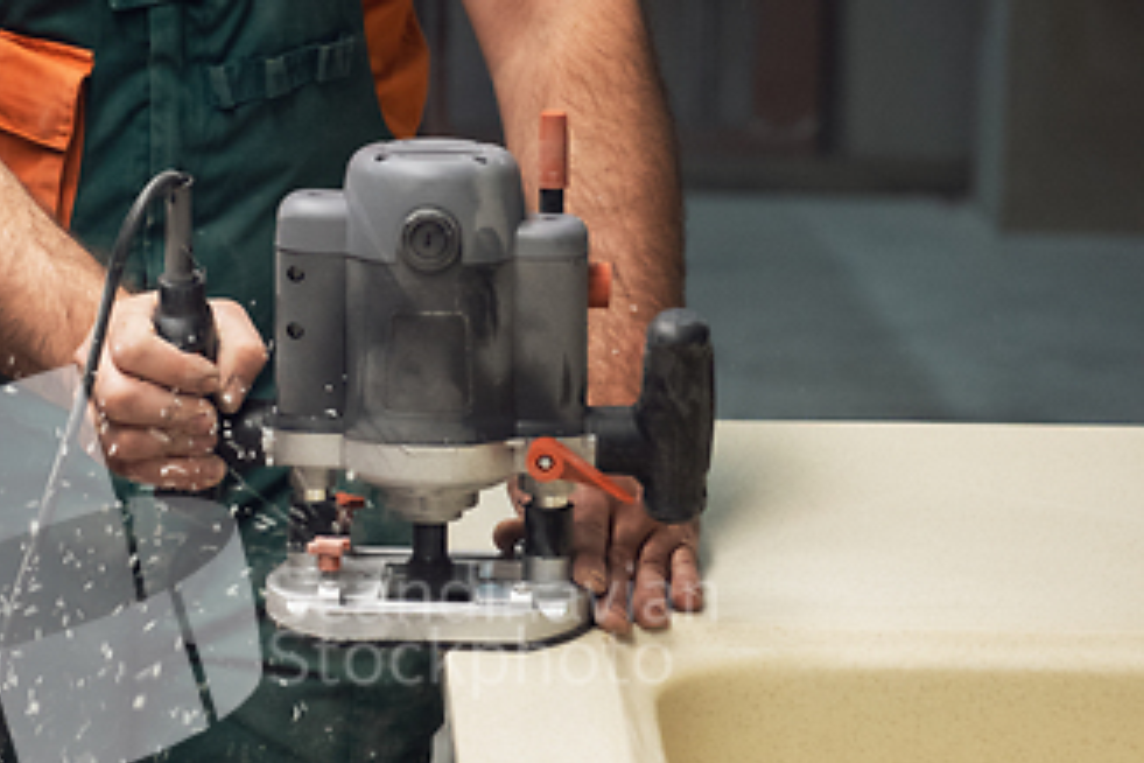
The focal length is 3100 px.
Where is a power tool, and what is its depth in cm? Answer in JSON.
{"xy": [456, 393], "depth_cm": 163.4}
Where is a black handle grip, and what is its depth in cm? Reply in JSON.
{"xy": [666, 421], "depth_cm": 167.0}
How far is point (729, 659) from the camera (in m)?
1.763
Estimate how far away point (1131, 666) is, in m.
1.748
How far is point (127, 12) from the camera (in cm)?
205.7
